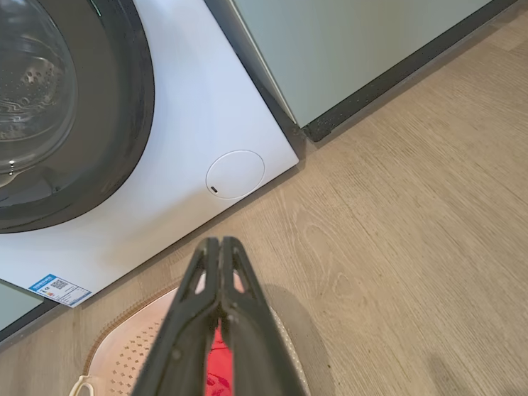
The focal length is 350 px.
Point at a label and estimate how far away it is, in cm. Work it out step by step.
Pixel: (52, 287)
Opposite edges: (38, 281), (83, 300)
Size in pixels = √((83 - 38)² + (300 - 281)²) = 49 px
Real size ≈ 10.7 cm
Distance = focal length × real size / size in pixels = 350 × 10.7 / 49 = 76.4 cm
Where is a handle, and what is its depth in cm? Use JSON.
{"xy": [84, 383], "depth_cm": 49.5}
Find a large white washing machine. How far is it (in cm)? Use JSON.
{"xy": [14, 103], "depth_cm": 48.7}
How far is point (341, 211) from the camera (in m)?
0.60
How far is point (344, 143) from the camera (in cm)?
67.7
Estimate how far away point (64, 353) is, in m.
0.77
